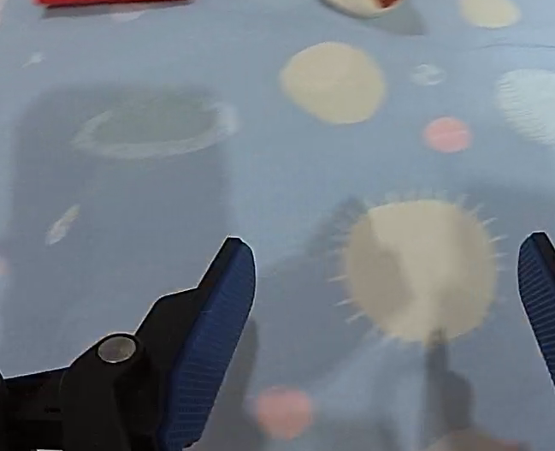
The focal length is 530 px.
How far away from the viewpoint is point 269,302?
0.196 metres

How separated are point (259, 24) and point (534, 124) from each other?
0.145 meters

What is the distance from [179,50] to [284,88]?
0.057m

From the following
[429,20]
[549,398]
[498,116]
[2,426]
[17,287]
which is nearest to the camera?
[2,426]

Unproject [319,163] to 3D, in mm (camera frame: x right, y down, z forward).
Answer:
(18, -26, 219)

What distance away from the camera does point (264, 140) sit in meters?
0.223

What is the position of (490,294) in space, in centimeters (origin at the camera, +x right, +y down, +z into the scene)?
(8.1, 3.0, 19.4)

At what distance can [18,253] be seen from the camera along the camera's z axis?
0.670 ft

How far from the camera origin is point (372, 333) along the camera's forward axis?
0.191m

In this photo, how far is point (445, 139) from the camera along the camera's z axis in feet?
0.731

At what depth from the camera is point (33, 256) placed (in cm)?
20.4

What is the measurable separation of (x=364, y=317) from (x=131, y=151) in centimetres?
11.9

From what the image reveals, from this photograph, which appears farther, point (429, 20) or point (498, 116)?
point (429, 20)

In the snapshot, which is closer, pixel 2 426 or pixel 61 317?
pixel 2 426

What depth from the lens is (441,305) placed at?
194 millimetres

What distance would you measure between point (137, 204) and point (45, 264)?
0.155 ft

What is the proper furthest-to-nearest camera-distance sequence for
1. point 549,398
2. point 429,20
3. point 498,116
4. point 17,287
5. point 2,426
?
point 429,20 → point 498,116 → point 17,287 → point 549,398 → point 2,426

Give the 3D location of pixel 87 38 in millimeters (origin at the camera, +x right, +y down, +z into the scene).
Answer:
(-102, -90, 249)

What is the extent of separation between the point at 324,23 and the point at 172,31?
78 mm

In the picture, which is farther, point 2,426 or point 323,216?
point 323,216

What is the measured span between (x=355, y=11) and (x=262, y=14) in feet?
0.158

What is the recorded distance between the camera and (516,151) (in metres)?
0.219

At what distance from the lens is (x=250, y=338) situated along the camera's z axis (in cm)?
19.1
